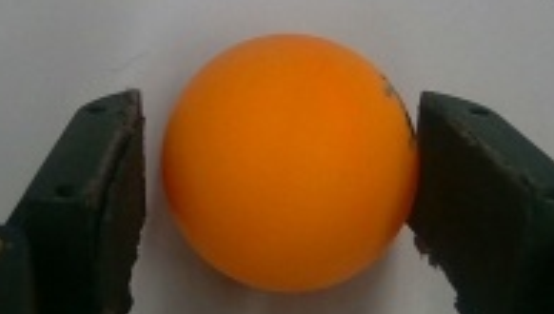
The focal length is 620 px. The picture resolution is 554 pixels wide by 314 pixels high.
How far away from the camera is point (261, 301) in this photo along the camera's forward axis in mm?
124

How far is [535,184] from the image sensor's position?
0.070 meters

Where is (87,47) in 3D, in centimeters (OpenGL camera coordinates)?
(-4.1, 2.4, -12.9)

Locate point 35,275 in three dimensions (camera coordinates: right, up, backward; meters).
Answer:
(-0.027, -0.013, -0.069)

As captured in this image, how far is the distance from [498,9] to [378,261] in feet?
0.193

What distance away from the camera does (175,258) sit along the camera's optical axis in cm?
12.4

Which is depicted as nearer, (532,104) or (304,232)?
(304,232)

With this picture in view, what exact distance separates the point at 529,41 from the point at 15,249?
0.111 m

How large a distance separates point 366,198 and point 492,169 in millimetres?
16

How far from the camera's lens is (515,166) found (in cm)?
7.4

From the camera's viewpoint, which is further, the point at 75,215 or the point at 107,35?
the point at 107,35

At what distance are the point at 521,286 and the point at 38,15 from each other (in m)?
0.107

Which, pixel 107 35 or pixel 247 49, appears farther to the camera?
pixel 107 35

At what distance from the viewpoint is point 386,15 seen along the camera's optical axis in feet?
0.434

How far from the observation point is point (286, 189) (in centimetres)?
7.8

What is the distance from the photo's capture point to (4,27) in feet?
0.423

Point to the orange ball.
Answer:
(289,161)

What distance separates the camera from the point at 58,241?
6.8cm
